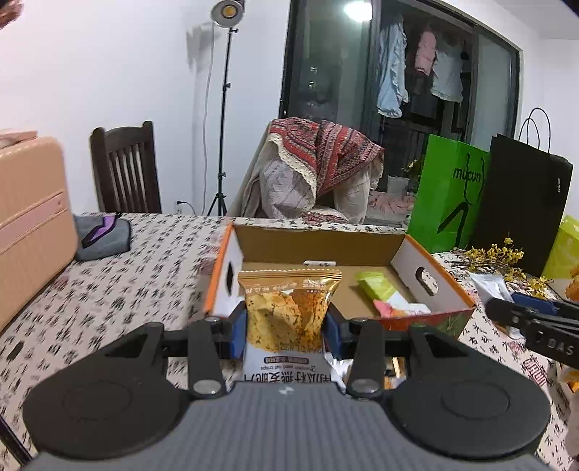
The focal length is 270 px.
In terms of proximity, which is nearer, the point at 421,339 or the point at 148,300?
the point at 421,339

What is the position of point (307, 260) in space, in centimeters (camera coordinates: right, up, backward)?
(3.5, -3.5, -48.6)

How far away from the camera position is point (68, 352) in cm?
22.8

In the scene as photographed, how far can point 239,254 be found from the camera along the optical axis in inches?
17.76

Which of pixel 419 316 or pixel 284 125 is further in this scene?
pixel 284 125

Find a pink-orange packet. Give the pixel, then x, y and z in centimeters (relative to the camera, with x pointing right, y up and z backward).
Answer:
[394, 308], at (14.6, -9.1, -34.2)

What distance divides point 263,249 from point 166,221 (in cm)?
28.4

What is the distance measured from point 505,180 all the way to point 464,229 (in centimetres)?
17.6

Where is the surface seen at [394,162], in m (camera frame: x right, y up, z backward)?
(1.506, 1.118, -3.526)

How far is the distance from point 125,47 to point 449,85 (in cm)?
308.7

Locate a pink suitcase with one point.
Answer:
[29,225]

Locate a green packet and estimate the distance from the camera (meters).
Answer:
(375,284), 0.400 meters

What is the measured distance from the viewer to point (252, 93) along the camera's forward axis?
1.57 metres

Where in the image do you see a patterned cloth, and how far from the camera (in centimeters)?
[119,286], 36.2 centimeters

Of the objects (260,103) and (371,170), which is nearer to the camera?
(371,170)

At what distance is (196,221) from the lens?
0.61 meters

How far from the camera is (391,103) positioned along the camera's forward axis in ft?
7.23

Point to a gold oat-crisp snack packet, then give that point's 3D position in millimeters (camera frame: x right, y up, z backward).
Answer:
[288,312], at (0, -35, -131)

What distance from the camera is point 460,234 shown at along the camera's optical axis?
59.7cm

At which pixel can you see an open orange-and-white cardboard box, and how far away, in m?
[318, 245], 0.474 m

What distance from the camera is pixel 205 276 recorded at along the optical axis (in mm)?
422

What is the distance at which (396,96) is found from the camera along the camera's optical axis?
217.3 centimetres

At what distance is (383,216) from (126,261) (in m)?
2.90
